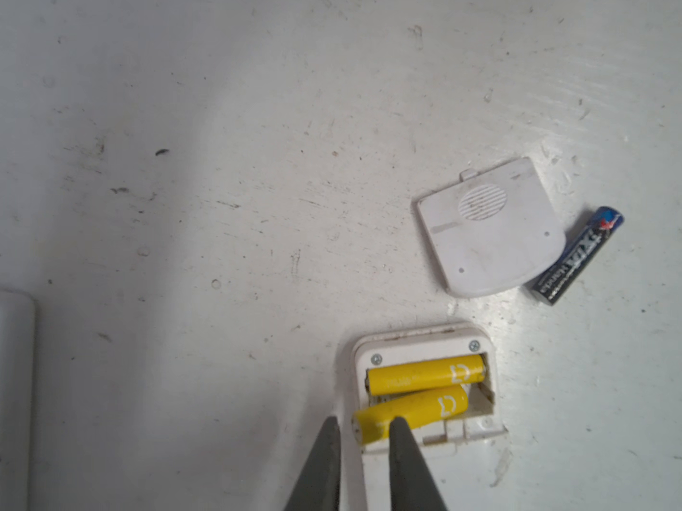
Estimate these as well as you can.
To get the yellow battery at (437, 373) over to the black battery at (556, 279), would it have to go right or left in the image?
right
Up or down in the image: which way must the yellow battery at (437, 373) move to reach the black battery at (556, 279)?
up
